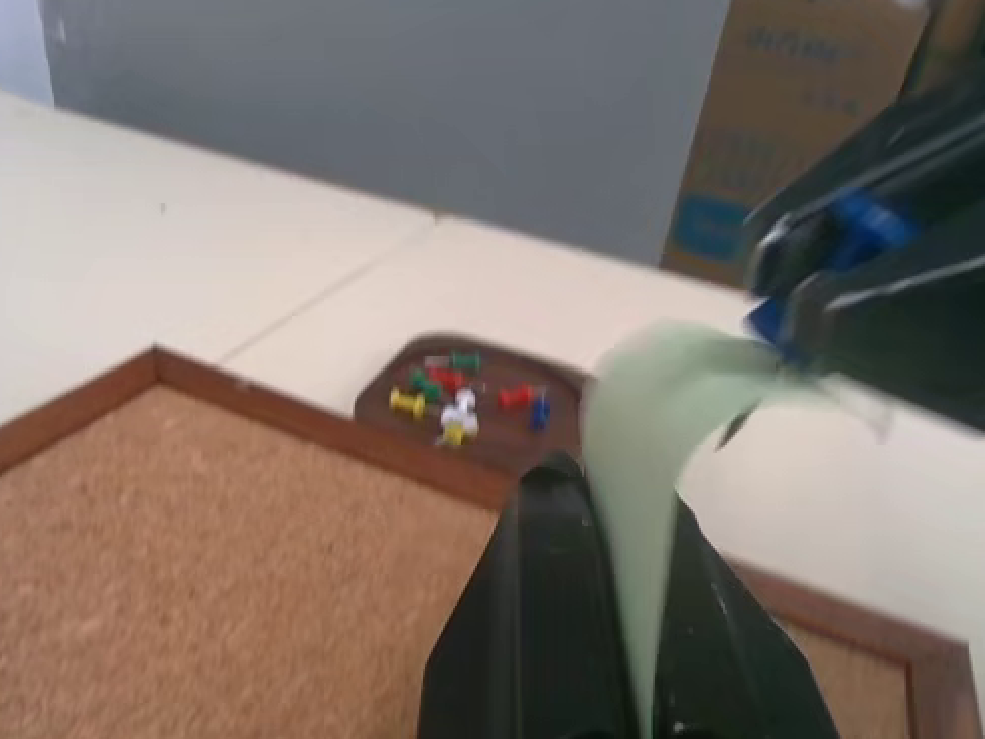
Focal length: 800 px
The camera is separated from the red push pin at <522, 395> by 31 centimeters.
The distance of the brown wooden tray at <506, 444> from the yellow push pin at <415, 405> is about 4 centimeters.
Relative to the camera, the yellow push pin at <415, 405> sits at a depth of 29 centimeters.
